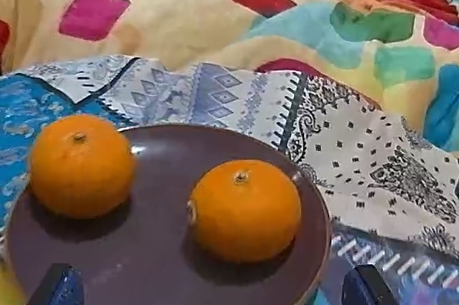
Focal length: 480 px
The small orange tangerine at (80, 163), as compared with the round dark purple plate at (161, 301), is found further to the left in the image.
For the round dark purple plate at (161, 301) versus the small orange tangerine in the camera frame, the vertical direction is down.
